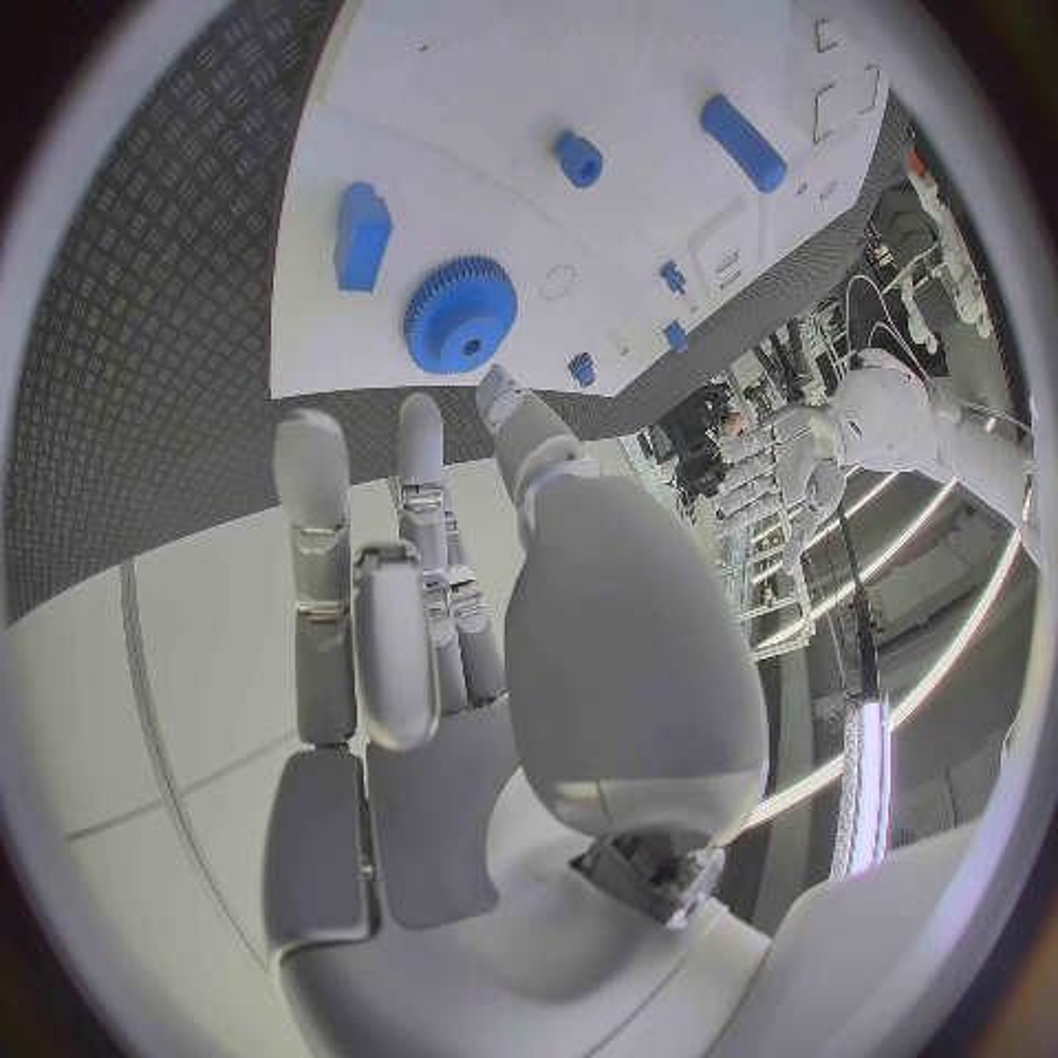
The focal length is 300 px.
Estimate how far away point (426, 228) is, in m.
0.09
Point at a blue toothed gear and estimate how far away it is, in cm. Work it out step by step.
Position in the image: (461, 314)
Endpoints: (423, 369), (494, 263)
Apparent span = √((494 - 423)² + (369 - 263)²) = 128 px
Physical span ≈ 5.7 cm
Depth = focal length · physical span / apparent span = 300 · 5.7 / 128 = 13.4 cm
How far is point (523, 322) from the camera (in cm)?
17.9
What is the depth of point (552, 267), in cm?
14.4
